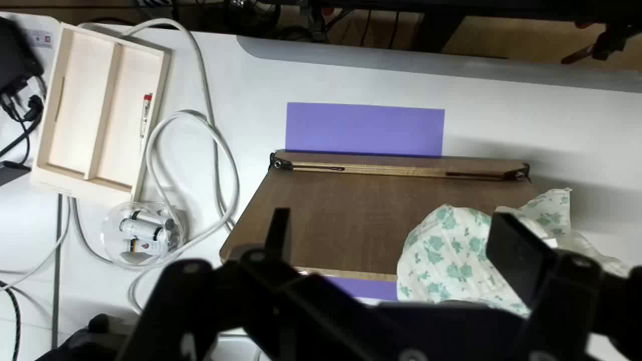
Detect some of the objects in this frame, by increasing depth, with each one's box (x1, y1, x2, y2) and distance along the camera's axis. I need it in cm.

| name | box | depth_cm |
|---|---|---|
| floral cloth | [397, 189, 628, 315] | 35.3 |
| brown wooden board | [220, 167, 536, 281] | 45.2 |
| purple paper sheet | [285, 103, 445, 156] | 61.8 |
| white battery | [119, 219, 167, 243] | 61.8 |
| purple paper sheet | [326, 276, 397, 301] | 61.8 |
| clear plastic container | [100, 202, 183, 269] | 62.0 |
| white battery | [129, 210, 175, 230] | 63.0 |
| wooden tray | [31, 24, 170, 206] | 63.8 |
| red and white pen | [139, 93, 152, 149] | 64.3 |
| white battery | [121, 239, 168, 256] | 64.7 |

